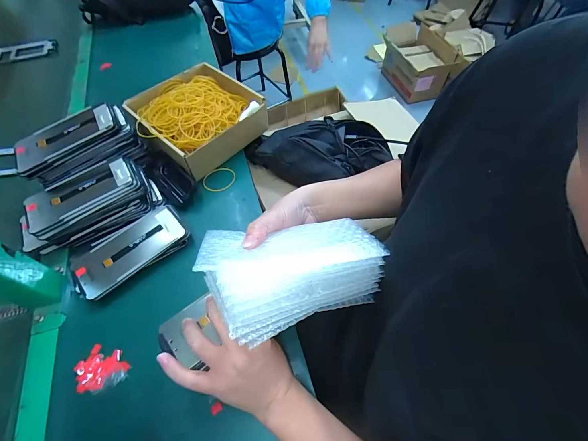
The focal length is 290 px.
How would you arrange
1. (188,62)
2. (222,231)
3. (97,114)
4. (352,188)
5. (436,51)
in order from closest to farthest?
(222,231) < (352,188) < (97,114) < (188,62) < (436,51)

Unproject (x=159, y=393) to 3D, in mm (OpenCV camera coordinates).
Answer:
(-168, 217, 367)

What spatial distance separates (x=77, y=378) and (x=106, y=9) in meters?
0.927

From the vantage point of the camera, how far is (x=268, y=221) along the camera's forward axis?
337mm

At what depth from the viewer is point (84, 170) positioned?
47.5 cm

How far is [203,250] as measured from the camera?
29.5 cm

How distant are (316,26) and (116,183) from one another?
957 millimetres

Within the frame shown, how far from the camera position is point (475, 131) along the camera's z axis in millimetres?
231

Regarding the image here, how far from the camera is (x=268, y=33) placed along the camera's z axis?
4.109 feet

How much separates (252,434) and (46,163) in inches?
19.15

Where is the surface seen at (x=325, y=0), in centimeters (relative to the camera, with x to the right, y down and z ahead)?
(11.6, -82.1, 109.4)

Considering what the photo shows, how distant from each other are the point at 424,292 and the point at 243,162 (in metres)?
0.421

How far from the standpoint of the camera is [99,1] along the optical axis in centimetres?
78.5

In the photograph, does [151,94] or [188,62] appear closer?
[151,94]

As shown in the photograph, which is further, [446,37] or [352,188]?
[446,37]

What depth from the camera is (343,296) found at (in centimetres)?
32.2

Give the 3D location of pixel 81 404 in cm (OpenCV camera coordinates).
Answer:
(-25.7, 22.2, 35.4)

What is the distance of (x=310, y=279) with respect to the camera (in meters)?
0.293

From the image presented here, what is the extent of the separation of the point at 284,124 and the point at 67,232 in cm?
96.4

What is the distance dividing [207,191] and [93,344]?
0.915 feet

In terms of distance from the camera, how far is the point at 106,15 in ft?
2.717

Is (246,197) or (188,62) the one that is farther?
(188,62)

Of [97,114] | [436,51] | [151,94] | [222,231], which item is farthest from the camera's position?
[436,51]
